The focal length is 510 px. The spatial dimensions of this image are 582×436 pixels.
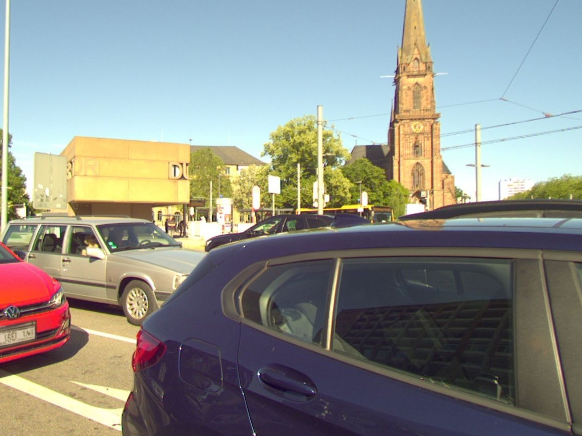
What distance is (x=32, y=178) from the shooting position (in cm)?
1338

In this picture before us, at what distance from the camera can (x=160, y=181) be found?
38.8 metres

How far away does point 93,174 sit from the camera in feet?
118

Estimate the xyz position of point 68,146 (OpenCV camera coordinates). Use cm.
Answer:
(-1785, -560, 3852)

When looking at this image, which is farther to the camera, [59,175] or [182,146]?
[182,146]

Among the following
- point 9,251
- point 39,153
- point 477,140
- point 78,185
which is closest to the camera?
point 9,251

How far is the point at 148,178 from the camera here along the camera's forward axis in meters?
38.2

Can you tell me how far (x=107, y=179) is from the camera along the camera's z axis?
3652 cm

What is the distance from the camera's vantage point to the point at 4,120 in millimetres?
14985

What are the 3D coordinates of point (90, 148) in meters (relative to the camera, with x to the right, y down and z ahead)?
(-14.93, -5.05, 35.94)

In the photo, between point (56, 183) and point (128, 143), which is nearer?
point (56, 183)

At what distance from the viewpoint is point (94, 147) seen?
118ft

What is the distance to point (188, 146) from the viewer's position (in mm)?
40082

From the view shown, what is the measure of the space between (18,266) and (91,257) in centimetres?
194

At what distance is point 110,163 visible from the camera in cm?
3668

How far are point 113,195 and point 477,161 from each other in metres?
24.7

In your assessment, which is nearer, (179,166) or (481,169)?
(481,169)

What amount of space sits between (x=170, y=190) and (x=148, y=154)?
328cm

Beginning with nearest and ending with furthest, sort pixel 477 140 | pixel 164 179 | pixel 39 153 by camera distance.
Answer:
1. pixel 39 153
2. pixel 477 140
3. pixel 164 179

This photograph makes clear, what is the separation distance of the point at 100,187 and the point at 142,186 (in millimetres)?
3252

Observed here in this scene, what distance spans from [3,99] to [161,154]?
23.9 metres

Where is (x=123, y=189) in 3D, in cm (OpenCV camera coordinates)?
(-1280, -215, 3716)

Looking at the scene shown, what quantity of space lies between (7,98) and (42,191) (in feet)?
12.6
